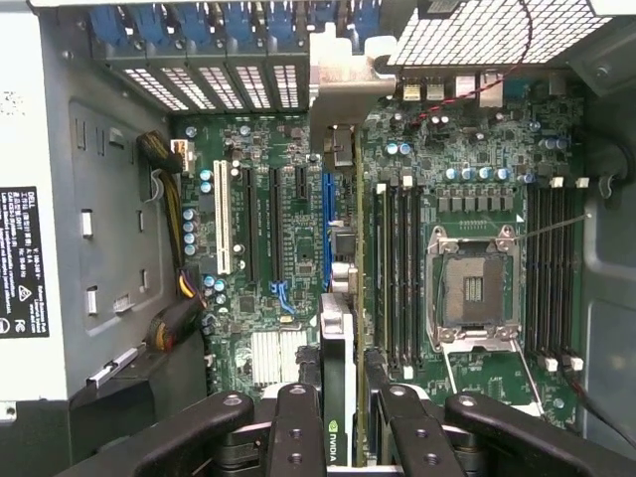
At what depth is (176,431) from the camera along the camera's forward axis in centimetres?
8.5

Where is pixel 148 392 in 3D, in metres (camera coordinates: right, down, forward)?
(-0.088, 0.077, 0.202)

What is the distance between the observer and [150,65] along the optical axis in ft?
0.67

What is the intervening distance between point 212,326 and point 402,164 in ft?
0.66

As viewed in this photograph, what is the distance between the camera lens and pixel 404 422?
0.09 meters

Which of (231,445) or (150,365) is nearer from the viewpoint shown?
(231,445)

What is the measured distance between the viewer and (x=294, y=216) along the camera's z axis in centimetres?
31.0

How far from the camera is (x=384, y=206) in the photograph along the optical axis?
0.920 feet

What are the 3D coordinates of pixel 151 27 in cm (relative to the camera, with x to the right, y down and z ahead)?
(-7.8, -10.2, 18.2)

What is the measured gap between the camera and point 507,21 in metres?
0.21

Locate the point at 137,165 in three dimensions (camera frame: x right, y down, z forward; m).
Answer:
(-0.115, -0.050, 0.249)

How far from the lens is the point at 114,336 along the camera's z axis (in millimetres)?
213

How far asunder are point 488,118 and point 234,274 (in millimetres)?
236

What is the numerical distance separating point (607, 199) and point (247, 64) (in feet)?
0.92

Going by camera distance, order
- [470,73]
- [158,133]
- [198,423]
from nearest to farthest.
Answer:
[198,423]
[158,133]
[470,73]

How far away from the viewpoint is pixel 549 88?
28.8 centimetres

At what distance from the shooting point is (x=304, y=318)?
1.032 ft

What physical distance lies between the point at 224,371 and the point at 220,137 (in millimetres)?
187

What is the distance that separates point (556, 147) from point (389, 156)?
135 millimetres

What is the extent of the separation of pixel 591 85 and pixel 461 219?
123 mm

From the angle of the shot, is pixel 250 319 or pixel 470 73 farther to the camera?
pixel 250 319

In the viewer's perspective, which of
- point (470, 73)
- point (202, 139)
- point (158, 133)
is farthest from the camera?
point (202, 139)

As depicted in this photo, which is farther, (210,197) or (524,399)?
(524,399)
